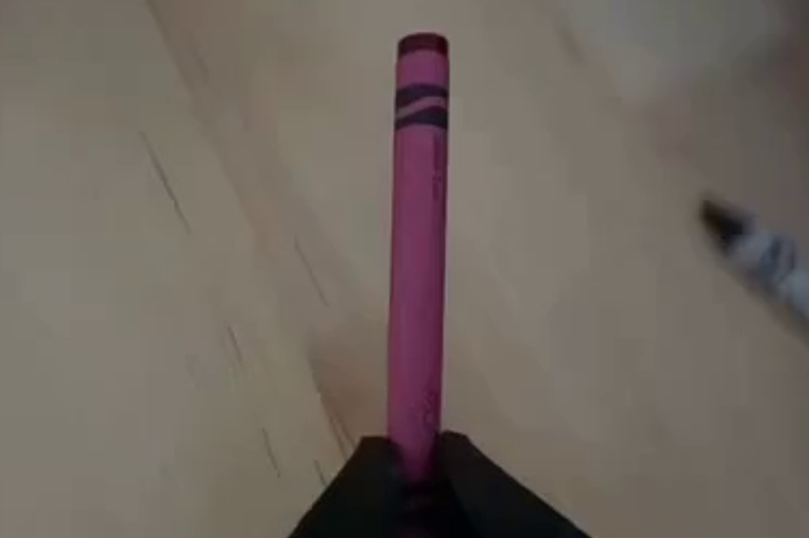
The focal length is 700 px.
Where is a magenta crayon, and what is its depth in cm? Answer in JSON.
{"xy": [420, 69], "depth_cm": 10.6}
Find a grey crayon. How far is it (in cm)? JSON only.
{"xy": [760, 250], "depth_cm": 15.2}
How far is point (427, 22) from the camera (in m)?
0.165
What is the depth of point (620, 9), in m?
0.162
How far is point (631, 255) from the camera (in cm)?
15.6
